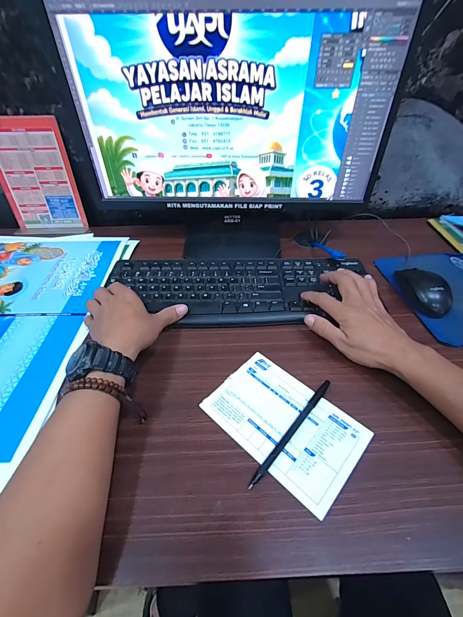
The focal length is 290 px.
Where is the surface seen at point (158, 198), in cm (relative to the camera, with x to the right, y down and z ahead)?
(-13.5, -20.3, 54.3)

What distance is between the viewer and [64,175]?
1.979 ft

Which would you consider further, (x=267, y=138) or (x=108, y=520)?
(x=267, y=138)

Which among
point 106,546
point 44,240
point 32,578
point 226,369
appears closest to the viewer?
point 32,578

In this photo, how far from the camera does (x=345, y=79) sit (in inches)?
16.63

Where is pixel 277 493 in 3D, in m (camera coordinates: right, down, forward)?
(0.044, 0.177, 0.281)

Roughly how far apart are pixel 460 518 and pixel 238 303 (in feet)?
1.086

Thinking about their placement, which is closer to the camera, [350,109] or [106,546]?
[106,546]

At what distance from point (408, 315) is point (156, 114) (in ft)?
1.651

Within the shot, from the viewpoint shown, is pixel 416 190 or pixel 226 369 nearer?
pixel 226 369

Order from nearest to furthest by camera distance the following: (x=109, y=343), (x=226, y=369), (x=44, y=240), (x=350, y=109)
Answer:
(x=109, y=343), (x=226, y=369), (x=350, y=109), (x=44, y=240)

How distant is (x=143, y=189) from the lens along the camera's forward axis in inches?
20.94

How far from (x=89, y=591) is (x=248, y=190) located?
1.788 ft

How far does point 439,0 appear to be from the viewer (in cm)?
46.1

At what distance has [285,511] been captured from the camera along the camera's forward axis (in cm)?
27.1

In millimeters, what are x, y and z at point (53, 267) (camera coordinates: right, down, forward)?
(-329, -76, 544)

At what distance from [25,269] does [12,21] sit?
1.266 feet

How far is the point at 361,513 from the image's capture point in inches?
10.55

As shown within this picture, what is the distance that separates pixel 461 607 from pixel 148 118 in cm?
133.7

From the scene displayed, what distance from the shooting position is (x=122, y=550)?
0.251 metres

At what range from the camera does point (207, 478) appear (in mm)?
291

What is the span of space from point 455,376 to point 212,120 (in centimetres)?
47.8

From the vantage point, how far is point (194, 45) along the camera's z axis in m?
0.404
